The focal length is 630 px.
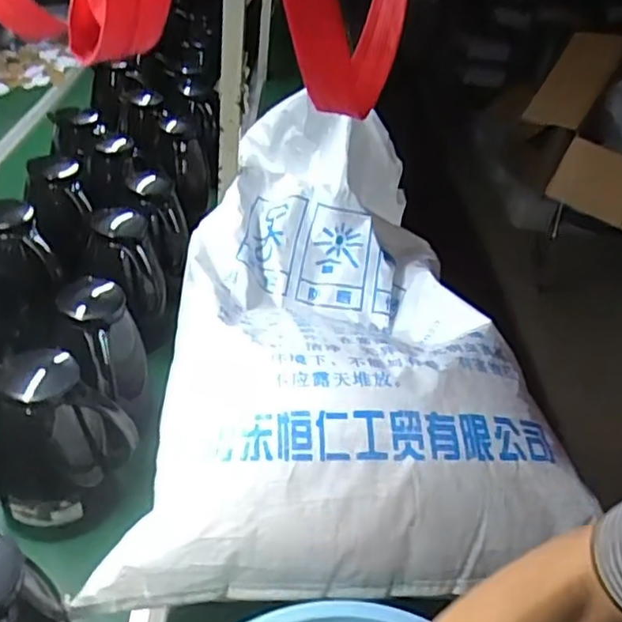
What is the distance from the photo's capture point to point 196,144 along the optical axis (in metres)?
1.24

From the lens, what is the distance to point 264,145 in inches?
47.24

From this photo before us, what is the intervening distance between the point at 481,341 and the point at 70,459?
0.52 meters

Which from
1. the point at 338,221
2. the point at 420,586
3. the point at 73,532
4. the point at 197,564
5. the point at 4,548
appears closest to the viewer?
the point at 4,548

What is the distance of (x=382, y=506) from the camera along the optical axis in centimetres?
61.1

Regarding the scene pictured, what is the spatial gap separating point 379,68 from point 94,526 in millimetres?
655

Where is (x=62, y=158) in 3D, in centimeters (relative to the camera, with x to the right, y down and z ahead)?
(-42.5, -26.1, 109.9)

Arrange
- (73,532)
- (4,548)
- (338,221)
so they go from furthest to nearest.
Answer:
1. (338,221)
2. (73,532)
3. (4,548)

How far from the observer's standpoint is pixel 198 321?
81.5 centimetres

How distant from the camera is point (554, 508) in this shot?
2.126ft

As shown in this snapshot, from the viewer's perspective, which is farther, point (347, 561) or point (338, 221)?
point (338, 221)

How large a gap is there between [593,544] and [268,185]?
86.0cm

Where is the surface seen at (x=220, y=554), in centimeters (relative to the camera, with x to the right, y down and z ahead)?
(-8.4, 22.7, 58.2)

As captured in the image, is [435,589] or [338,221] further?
[338,221]

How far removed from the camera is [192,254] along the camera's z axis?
3.019 feet

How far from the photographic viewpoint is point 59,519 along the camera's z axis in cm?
71.9

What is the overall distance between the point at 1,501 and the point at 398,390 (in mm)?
483

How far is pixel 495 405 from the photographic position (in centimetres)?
68.6

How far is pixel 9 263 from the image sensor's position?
0.91 meters

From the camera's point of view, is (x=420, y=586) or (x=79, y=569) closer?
(x=420, y=586)

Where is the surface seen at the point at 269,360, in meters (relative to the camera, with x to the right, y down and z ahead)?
(-0.045, 0.054, 0.685)

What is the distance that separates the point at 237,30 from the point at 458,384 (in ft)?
1.80

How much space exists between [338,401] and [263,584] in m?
0.19
